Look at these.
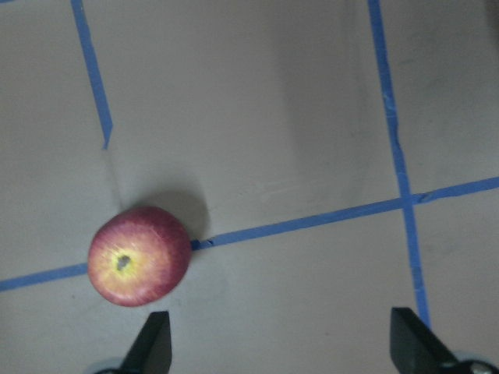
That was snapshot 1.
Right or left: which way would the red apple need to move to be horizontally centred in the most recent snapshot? right
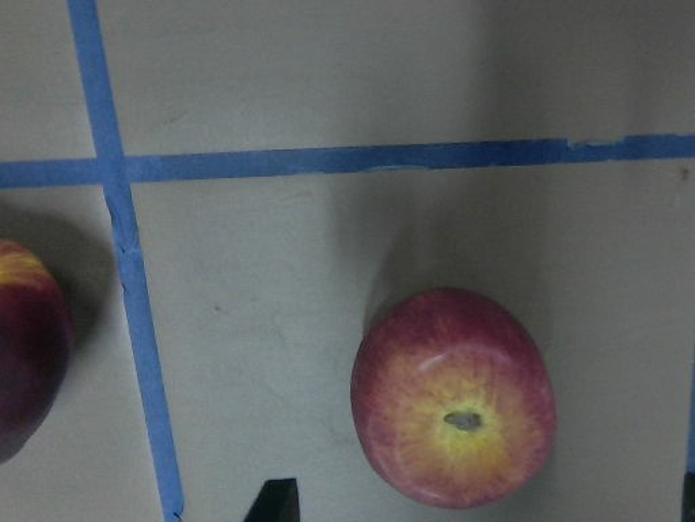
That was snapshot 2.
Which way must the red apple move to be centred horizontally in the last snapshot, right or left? left
